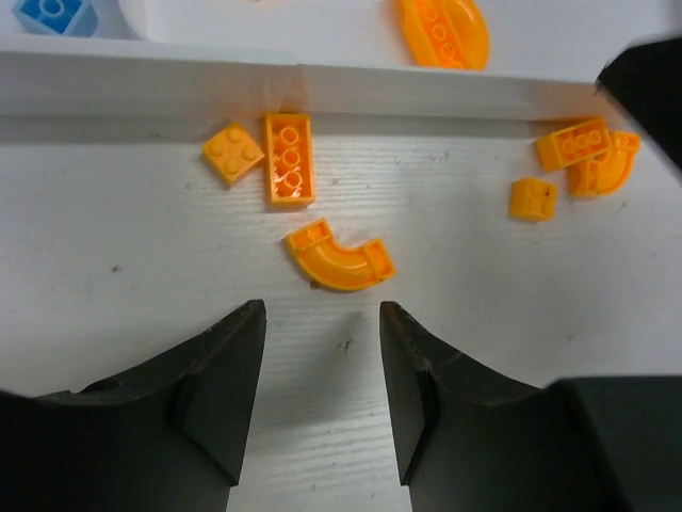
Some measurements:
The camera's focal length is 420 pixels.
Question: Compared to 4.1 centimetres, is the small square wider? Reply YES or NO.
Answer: NO.

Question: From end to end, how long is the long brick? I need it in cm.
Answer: Around 3.4 centimetres.

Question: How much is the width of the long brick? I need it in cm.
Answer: Around 1.7 centimetres.

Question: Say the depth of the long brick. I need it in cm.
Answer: Around 15.3 centimetres.

